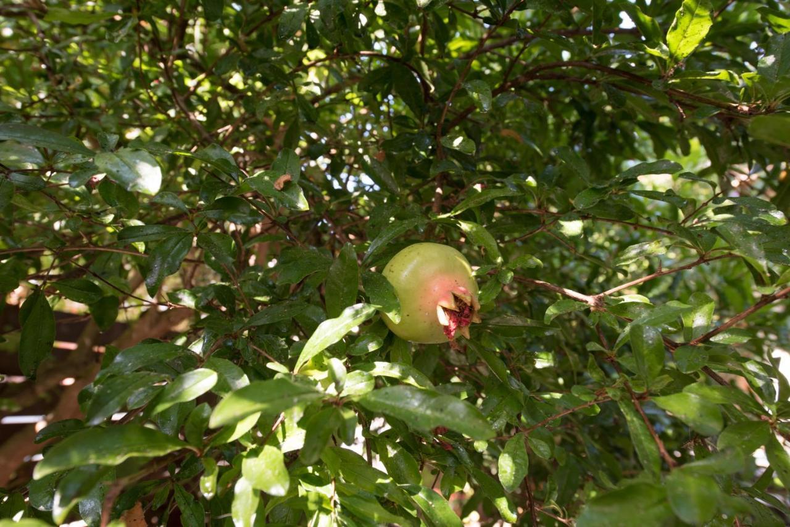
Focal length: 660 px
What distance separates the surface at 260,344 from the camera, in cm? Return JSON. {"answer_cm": 50.1}
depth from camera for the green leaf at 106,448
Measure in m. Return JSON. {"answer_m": 0.334}
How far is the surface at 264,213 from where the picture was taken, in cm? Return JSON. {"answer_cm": 50.8}
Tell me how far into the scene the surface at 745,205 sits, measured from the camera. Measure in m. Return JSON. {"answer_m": 0.501}
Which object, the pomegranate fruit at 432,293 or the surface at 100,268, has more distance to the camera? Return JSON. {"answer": "surface at 100,268"}
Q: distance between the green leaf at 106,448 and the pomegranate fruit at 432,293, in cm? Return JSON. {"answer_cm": 23.0}
